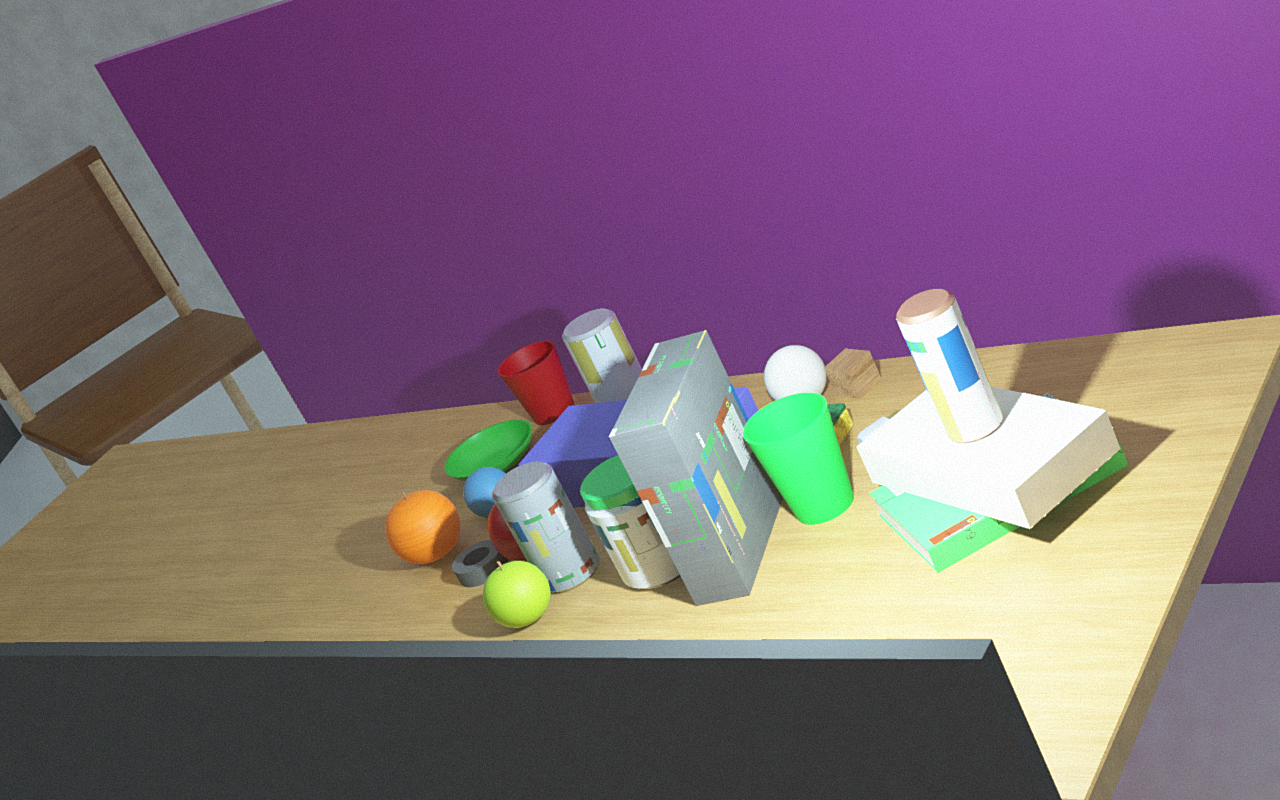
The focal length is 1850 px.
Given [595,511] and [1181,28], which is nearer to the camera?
[595,511]

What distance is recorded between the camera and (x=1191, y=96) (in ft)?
6.66

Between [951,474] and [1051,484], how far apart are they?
8.9 centimetres

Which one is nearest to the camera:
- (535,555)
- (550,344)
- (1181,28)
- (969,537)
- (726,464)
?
(969,537)

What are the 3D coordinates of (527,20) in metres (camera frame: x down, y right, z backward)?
(-0.496, -0.147, -2.416)

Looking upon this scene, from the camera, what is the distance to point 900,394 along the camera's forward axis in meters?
1.92

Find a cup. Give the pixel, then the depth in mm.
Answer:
(538, 381), 2190 mm

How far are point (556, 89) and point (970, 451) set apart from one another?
1035 millimetres

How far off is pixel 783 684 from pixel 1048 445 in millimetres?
415

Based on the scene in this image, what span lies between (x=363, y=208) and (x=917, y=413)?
129.1 cm

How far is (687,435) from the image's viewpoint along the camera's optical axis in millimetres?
1667

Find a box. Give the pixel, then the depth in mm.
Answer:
[697, 468], 1670 mm

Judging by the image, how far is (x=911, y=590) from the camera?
1607 millimetres

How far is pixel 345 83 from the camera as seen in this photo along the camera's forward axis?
2.64 m

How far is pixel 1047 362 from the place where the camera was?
1.84 meters

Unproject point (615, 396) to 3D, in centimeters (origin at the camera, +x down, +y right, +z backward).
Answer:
(-0.4, -2.8, -211.8)

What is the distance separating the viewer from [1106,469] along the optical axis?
5.327 ft

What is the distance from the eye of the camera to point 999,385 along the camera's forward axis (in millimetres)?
1843

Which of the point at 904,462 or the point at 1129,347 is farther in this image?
the point at 1129,347
